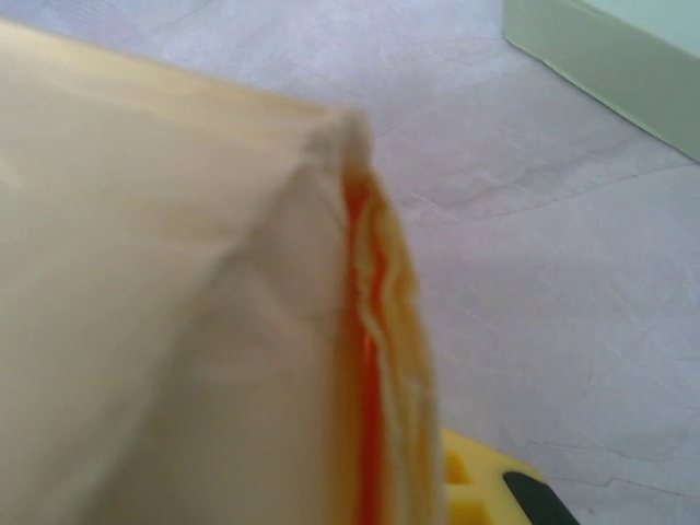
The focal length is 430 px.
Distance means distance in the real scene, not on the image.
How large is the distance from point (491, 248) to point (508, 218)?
0.015m

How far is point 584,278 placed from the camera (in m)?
0.162

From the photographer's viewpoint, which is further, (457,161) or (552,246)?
(457,161)

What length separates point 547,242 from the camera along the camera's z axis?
0.172 m

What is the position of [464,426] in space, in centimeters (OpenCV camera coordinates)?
(4.4, 6.0, 15.7)

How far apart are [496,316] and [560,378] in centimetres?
3.1

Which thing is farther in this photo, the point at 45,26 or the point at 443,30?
the point at 45,26

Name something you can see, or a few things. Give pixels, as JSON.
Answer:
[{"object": "folded layers", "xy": [366, 361]}]

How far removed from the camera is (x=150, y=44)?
341 millimetres

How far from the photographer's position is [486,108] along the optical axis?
20.6 cm

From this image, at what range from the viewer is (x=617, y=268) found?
0.522 feet

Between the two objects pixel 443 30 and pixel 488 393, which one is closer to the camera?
pixel 488 393

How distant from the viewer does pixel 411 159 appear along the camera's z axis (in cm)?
21.0

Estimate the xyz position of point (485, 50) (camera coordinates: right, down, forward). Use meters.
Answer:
(0.072, -0.109, 0.219)

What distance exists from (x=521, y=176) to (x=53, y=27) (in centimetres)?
47.4

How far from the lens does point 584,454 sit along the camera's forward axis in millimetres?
141

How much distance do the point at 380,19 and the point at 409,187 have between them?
0.123 meters

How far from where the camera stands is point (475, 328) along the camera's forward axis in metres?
0.169
